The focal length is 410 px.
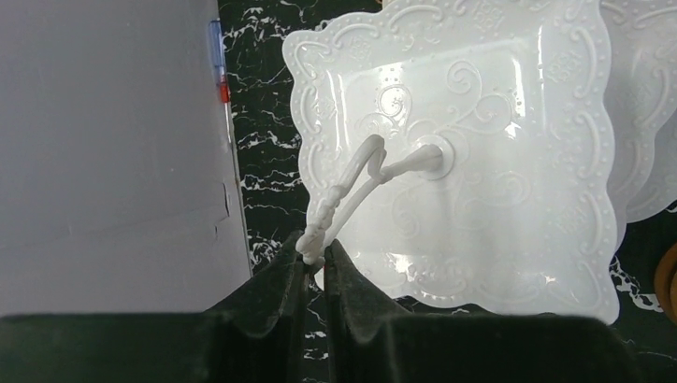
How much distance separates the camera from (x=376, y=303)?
85 mm

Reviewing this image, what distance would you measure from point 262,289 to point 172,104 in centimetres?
53.6

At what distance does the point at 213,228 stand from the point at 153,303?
0.138m

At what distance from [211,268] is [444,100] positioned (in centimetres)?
51.5

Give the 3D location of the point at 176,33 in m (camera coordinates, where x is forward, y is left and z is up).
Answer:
(0.563, 0.230, 0.225)

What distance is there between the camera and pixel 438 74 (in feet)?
0.604

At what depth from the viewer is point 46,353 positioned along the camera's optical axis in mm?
31

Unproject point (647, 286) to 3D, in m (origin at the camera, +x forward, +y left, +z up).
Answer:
(0.375, -0.281, -0.086)

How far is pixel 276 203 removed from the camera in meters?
0.591

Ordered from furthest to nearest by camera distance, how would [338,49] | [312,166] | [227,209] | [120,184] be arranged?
1. [227,209]
2. [120,184]
3. [312,166]
4. [338,49]

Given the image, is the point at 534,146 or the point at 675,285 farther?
the point at 675,285

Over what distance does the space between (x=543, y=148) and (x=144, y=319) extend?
16.8 cm

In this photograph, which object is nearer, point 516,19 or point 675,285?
point 516,19

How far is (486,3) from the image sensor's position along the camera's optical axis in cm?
16.3

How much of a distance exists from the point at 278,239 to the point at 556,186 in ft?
1.560

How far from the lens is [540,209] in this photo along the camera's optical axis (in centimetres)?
16.9

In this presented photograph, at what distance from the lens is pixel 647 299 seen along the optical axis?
1.234 feet

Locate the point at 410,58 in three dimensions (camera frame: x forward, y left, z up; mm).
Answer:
(188, -33, 61)

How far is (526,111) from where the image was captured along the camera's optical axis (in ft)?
0.551

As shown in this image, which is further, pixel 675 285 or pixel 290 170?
pixel 290 170

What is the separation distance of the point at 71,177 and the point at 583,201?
0.499m

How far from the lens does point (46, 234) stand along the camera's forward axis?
1.406 feet

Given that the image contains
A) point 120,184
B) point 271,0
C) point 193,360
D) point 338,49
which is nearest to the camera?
point 193,360
